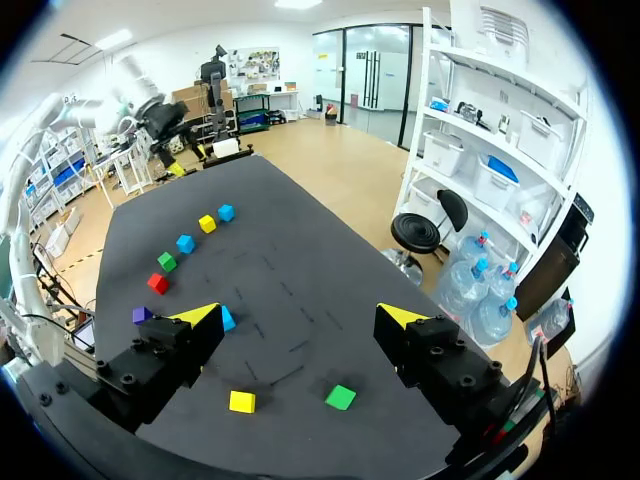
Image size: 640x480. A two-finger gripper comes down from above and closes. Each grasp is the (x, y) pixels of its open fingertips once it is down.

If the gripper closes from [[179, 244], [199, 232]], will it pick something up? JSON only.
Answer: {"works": false, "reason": "slips"}

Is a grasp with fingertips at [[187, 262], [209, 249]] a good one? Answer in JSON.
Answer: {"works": false, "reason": "misses"}

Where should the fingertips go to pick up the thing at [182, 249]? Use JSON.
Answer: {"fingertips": [[176, 252], [197, 241]]}

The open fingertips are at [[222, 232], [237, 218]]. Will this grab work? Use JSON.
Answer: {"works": false, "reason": "misses"}

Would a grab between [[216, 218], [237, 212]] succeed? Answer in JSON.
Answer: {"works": true}

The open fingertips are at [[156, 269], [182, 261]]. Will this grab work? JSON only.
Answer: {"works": true}

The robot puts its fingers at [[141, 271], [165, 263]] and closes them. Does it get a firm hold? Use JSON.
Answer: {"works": false, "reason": "finger_hits_object"}

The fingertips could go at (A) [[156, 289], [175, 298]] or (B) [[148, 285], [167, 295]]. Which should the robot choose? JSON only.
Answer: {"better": "B", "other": "finger_hits_object"}

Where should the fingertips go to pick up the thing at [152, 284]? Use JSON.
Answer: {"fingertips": [[152, 299], [167, 274]]}

